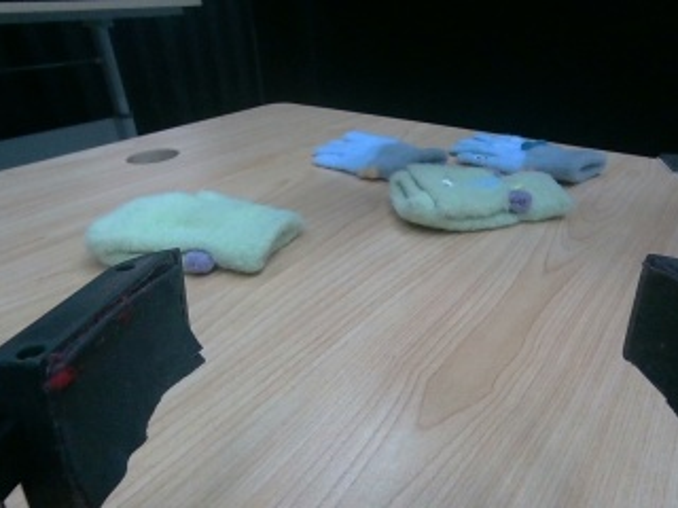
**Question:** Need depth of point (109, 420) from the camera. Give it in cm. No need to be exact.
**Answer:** 7cm

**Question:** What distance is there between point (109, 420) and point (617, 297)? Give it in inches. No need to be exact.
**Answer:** 9in

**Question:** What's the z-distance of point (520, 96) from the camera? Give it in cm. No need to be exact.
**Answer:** 59cm

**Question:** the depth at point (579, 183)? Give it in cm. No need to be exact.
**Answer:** 36cm

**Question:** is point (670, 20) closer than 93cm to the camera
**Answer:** yes

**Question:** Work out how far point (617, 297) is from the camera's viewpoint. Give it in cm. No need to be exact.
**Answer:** 22cm

